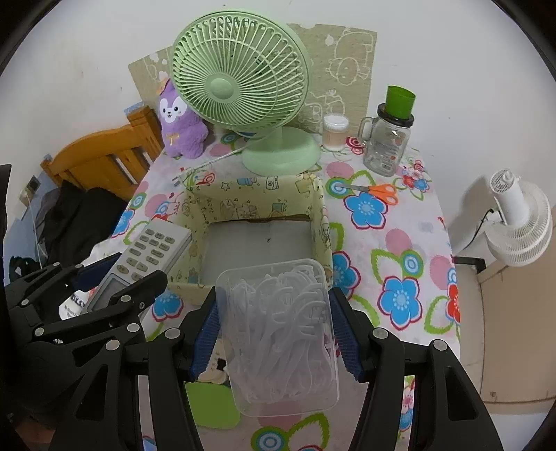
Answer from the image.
<question>Is it the case that the point at (282, 271) lies farther from the camera than the point at (370, 80)?</question>
<answer>nope</answer>
<question>Say whether the point at (371, 178) is located less than 20cm from the camera that shot this.</question>
<answer>nope</answer>
<question>Of the point at (149, 228) and the point at (382, 345), which sits deeper in the scene? Reply in plain English.</question>
<answer>Comparing the point at (382, 345) and the point at (149, 228), the more distant object is the point at (149, 228).</answer>
<question>What's the camera depth reading for the point at (296, 221)? Reply in plain English.</question>
<answer>Relative to the camera, the point at (296, 221) sits at a depth of 35.2cm.</answer>
<question>What's the z-distance of the point at (207, 344) from the camera? Reply in plain English.</question>
<answer>Measured from the camera, the point at (207, 344) is 8.1cm away.</answer>
<question>what is distance between the point at (207, 344) and the point at (149, 228)
Reply in plain English.</question>
<answer>A string stretched from the point at (207, 344) to the point at (149, 228) would measure 13.4cm.</answer>
